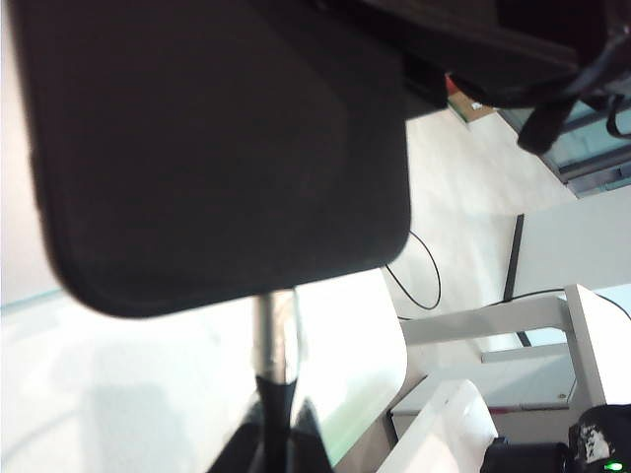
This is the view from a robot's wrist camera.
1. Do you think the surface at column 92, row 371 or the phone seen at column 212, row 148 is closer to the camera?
the phone seen at column 212, row 148
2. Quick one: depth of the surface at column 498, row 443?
about 0.429 meters
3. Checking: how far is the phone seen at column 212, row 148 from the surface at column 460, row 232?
about 2.484 meters
